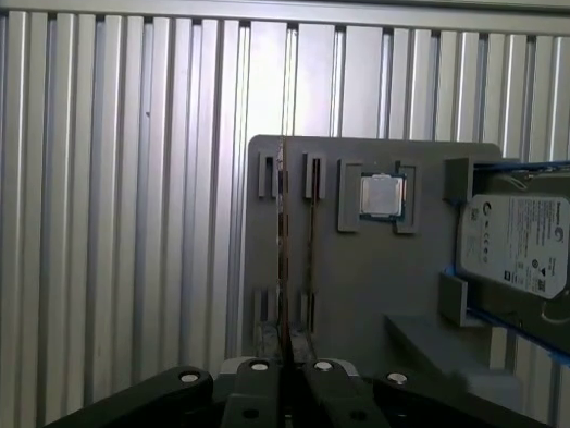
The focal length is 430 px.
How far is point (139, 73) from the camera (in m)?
0.35
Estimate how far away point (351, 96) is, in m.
0.35
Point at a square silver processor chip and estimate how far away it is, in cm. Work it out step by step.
Position in the image: (382, 188)
Edge pixels: (381, 217), (383, 174)
Size in pixels = √((383 - 381)² + (217 - 174)²) = 43 px
Real size ≈ 3.3 cm
Depth = focal length · real size / size in pixels = 430 · 3.3 / 43 = 33.0 cm
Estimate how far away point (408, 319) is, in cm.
34.0
